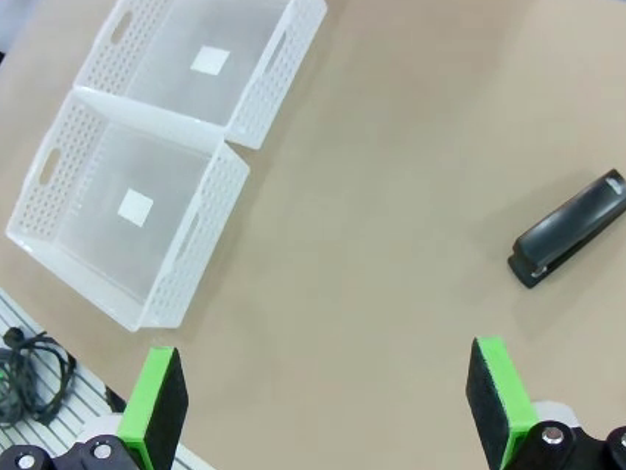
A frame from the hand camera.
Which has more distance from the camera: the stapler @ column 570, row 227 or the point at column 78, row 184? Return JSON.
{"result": "point at column 78, row 184"}
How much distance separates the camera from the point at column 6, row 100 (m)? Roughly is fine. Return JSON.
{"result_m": 0.86}
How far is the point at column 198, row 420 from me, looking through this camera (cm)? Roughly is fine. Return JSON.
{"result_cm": 53}
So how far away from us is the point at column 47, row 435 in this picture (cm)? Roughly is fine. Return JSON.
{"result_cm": 79}
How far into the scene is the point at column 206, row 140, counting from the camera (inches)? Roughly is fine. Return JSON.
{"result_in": 22}
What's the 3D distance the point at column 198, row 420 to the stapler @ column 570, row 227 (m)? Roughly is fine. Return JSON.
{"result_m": 0.40}
